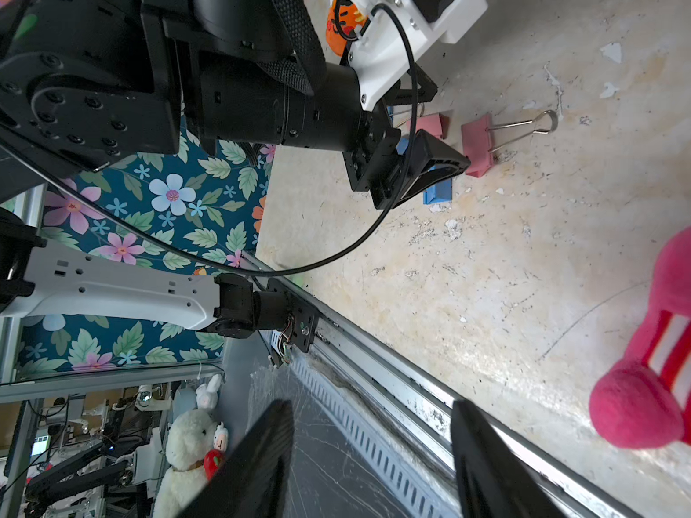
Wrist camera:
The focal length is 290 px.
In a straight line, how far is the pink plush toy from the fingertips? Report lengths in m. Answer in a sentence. The pink plush toy is located 0.16 meters from the end effector's fingertips.
